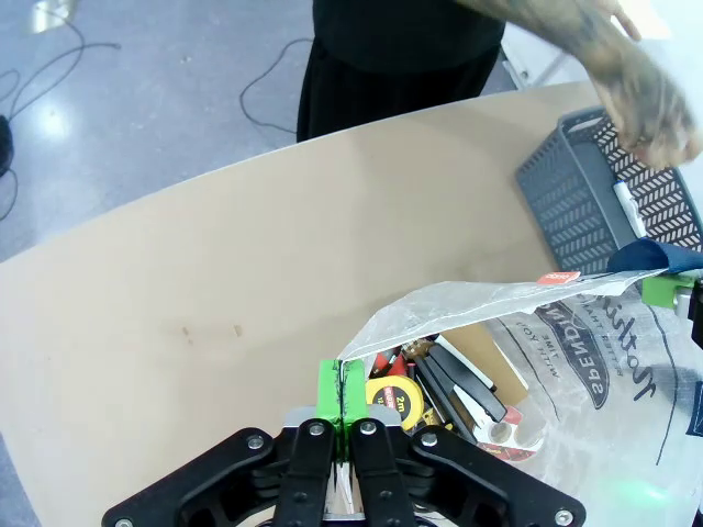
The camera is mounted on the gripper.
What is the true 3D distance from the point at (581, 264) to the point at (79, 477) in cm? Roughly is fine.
Around 62 cm, point to point.

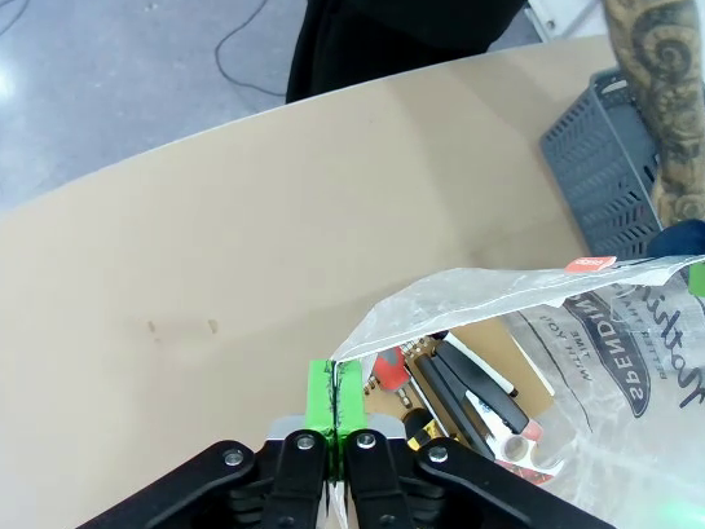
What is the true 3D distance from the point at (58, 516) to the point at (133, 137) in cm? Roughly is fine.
Around 128 cm, point to point.

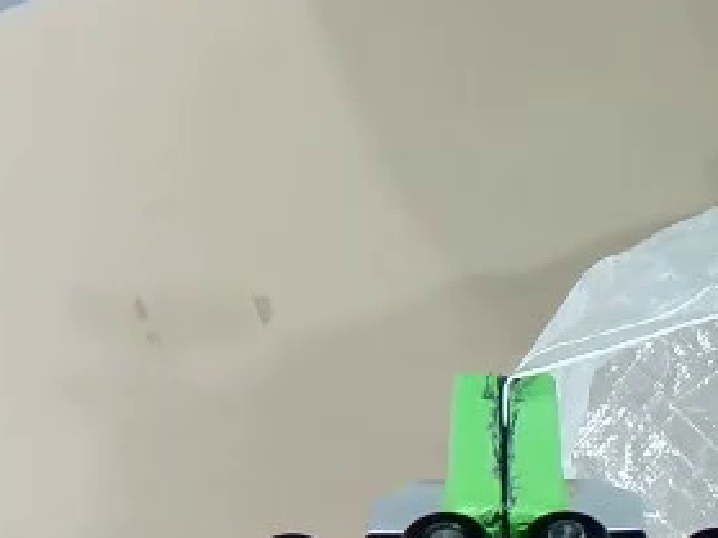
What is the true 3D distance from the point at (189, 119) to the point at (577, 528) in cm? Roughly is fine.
Around 37 cm, point to point.

